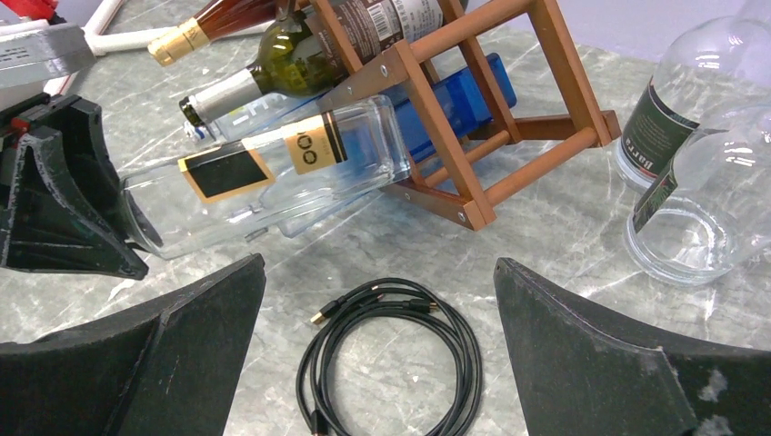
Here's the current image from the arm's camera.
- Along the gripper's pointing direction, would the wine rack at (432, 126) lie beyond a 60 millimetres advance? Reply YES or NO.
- YES.
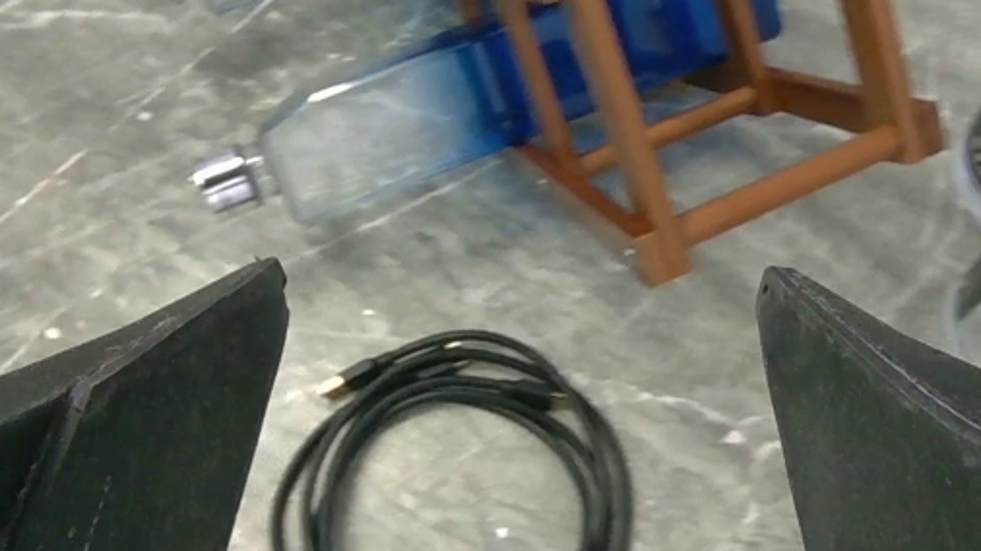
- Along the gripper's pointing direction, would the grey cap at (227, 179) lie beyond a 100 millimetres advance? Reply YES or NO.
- YES.
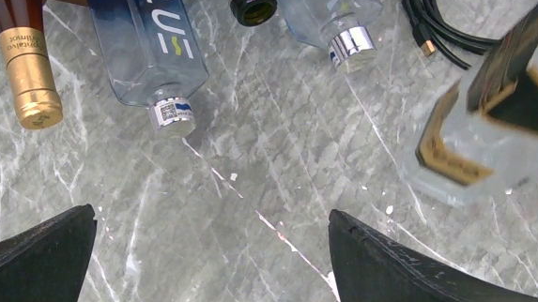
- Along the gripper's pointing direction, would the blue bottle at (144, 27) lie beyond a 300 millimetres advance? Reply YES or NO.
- NO.
